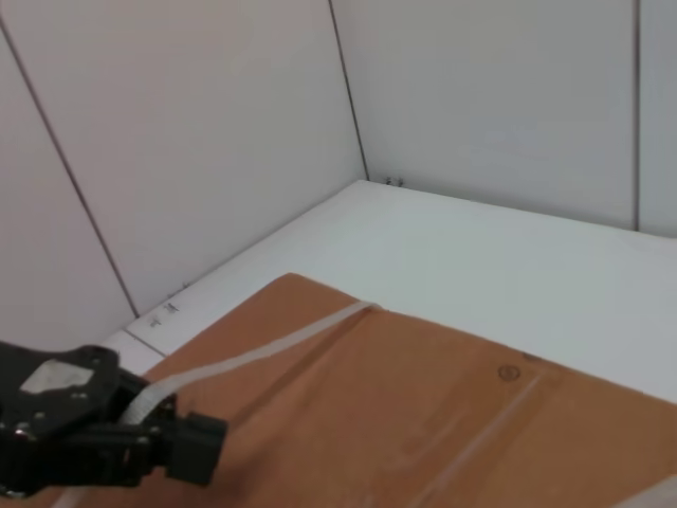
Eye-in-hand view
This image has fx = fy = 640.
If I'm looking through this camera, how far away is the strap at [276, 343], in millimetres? 651 mm
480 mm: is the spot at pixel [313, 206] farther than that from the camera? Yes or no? yes
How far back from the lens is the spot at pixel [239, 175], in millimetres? 817 mm
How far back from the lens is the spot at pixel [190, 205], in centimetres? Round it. 78 cm
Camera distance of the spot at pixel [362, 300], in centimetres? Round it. 70 cm
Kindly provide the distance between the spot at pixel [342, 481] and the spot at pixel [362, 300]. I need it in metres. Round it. 0.24 m
